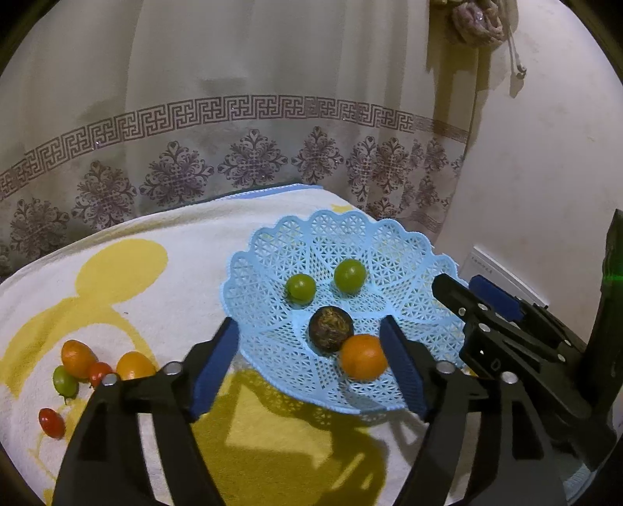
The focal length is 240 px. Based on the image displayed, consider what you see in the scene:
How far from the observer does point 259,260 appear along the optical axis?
0.23m

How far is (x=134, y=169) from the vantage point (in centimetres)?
31.4

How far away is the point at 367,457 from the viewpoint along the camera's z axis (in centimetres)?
12.3

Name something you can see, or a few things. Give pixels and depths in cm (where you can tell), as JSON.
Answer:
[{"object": "plain painted wall", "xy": [545, 163]}, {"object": "white terry towel", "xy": [117, 296], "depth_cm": 20.8}]

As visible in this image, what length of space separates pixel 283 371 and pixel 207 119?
0.41 meters

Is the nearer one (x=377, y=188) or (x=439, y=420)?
(x=439, y=420)

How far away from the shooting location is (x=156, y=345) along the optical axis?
178 millimetres

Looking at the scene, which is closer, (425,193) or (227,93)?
(227,93)

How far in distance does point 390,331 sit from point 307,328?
0.12 m

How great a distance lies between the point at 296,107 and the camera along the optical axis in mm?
412

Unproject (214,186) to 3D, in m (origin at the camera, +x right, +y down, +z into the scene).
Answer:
(-0.187, -0.141, 0.438)

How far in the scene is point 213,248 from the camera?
0.944 ft

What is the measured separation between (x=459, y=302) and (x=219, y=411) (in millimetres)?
185

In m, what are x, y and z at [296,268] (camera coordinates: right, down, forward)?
(-0.013, 0.012, 0.255)

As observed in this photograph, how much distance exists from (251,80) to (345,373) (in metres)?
0.46

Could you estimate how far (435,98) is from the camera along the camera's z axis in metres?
0.60

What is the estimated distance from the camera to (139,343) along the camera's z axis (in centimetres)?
17.4

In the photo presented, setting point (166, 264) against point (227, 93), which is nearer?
point (166, 264)
